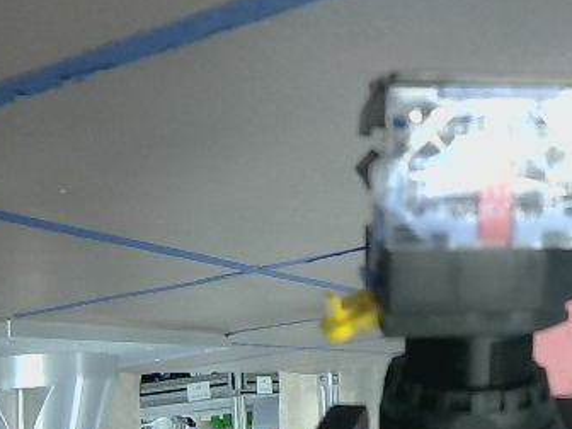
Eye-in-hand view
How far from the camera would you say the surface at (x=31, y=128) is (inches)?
It's 9.2 in away.
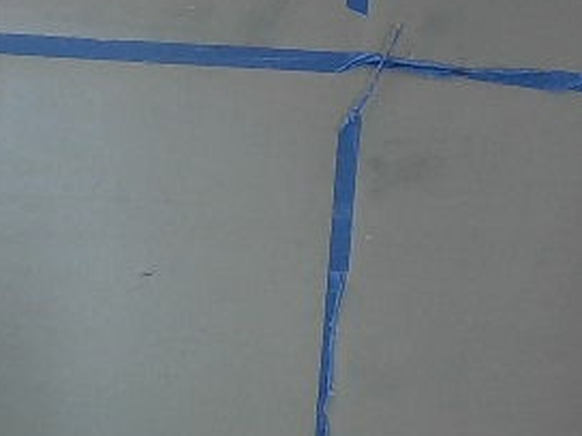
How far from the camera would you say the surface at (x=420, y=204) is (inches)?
It's 18.7 in away.
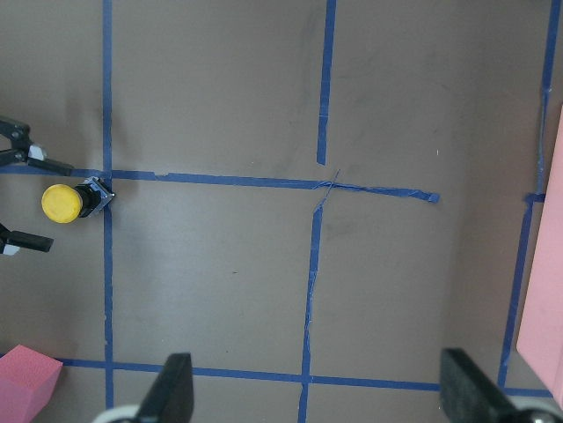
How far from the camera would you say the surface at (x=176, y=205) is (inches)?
It's 18.6 in away.
